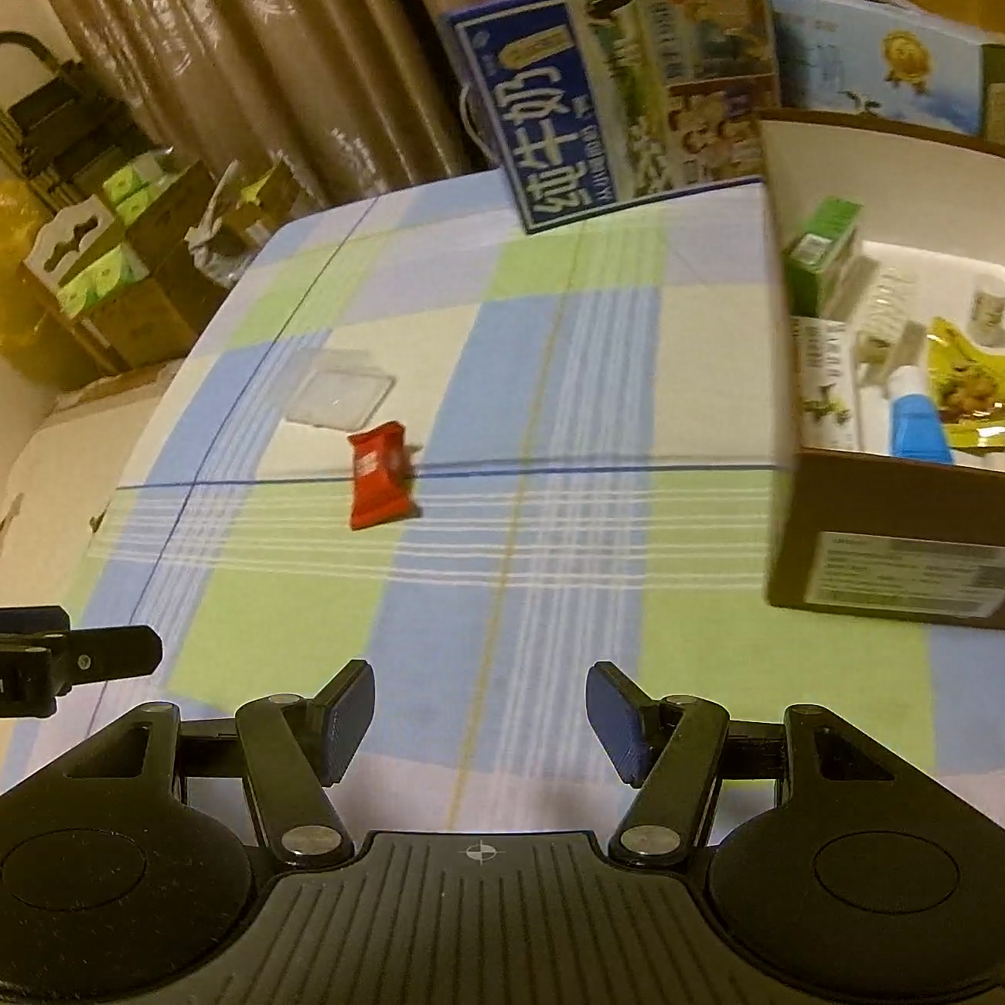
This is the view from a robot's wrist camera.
[INFO] the red snack packet near (380,465)_width: 3.5 centimeters
[INFO] depth order the cardboard box near (870,535) vs the red snack packet near (380,465) - farther: the red snack packet
